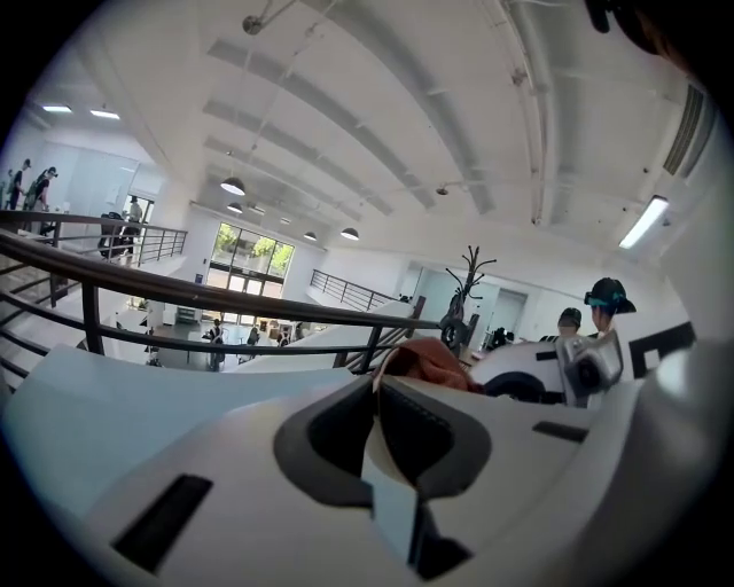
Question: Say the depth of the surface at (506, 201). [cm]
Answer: 256.1

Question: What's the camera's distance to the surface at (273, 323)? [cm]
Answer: 649.8

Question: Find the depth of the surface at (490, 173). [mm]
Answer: 2132

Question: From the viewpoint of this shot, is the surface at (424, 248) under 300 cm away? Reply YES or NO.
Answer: NO.

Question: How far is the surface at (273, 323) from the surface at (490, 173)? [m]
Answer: 7.943

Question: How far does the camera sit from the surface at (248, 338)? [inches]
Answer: 198.2

